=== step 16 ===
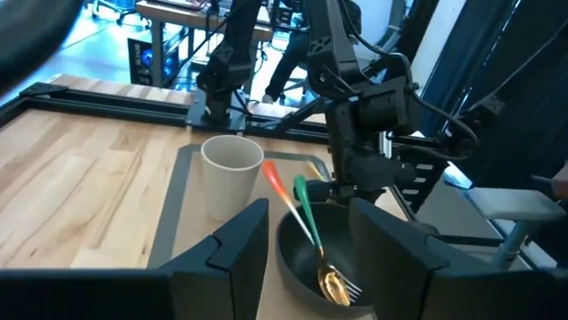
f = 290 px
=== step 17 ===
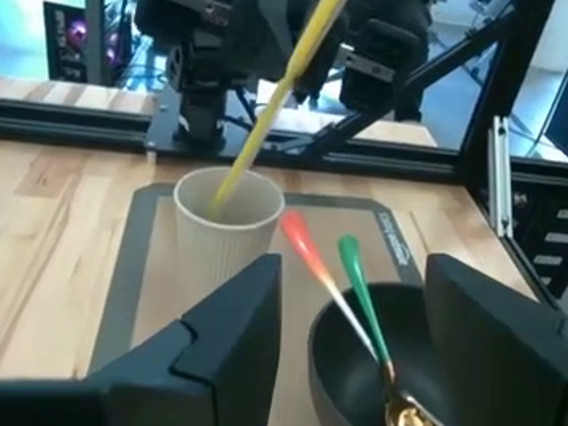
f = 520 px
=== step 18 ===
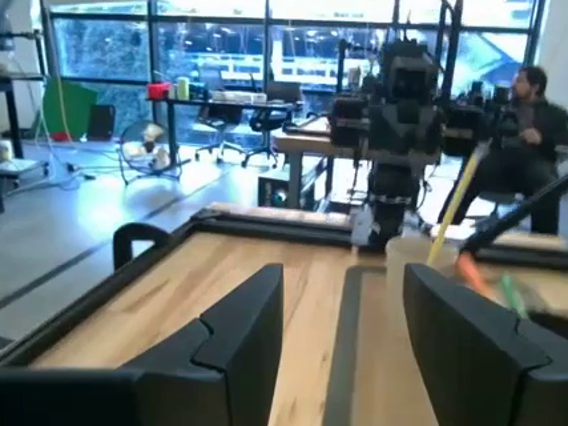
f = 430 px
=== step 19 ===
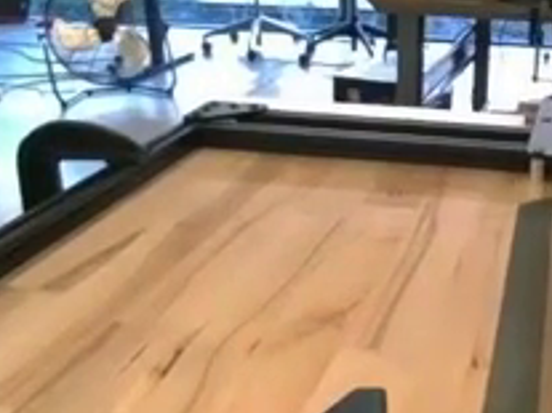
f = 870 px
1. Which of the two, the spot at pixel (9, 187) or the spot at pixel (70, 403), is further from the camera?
The spot at pixel (9, 187).
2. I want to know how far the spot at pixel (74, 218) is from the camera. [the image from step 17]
About 0.52 m.
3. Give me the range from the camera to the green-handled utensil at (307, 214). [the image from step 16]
About 0.37 m.
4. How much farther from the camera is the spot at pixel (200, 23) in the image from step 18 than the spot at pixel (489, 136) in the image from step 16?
2.04 m.
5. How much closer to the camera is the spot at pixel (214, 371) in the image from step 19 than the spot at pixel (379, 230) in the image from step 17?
0.13 m.
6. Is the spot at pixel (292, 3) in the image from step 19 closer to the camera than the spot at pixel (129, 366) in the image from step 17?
No.
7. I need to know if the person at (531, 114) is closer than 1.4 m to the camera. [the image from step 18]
No.
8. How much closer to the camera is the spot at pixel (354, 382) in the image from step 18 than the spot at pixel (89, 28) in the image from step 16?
3.29 m.
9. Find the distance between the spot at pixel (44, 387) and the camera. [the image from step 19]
About 0.44 m.
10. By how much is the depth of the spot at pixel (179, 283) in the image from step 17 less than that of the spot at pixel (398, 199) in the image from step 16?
0.09 m.
